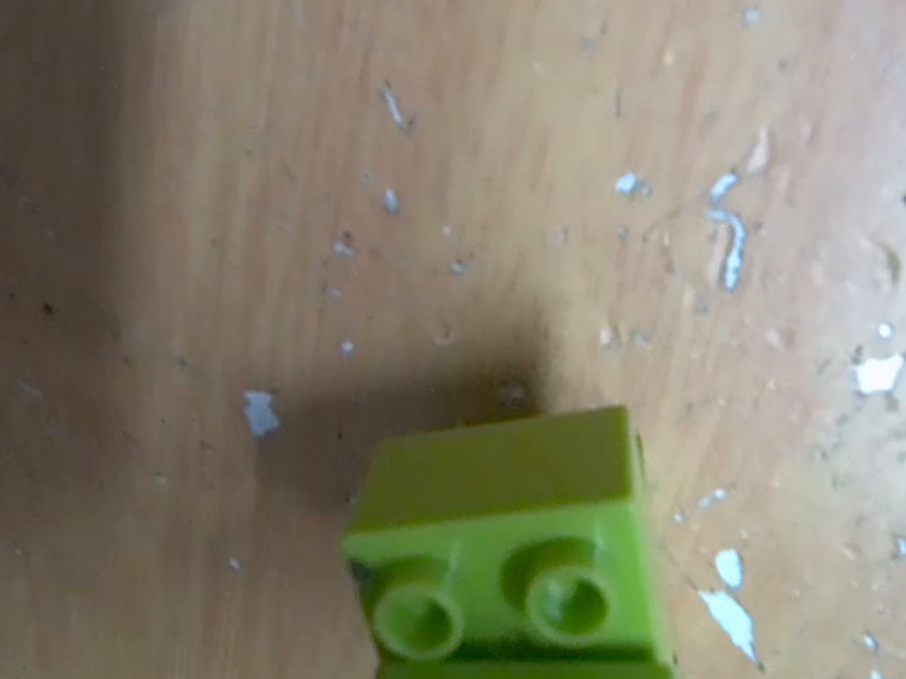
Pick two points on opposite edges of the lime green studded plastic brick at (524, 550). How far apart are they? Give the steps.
Actual size ≈ 2.9 cm
Edges: (357, 576), (644, 532)
Size in pixels = √((644 − 357)² + (576 − 532)²) = 290 px
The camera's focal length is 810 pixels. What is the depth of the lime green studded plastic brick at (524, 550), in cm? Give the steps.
Depth = focal length × actual size ÷ size in pixels = 810 × 2.9 ÷ 290 = 8.1 cm
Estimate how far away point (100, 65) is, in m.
0.10
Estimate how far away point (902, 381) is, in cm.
11.1
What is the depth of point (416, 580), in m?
0.08
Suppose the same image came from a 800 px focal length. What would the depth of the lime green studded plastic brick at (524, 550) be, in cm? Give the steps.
Depth = focal length × actual size ÷ size in pixels = 800 × 2.9 ÷ 290 = 8.0 cm
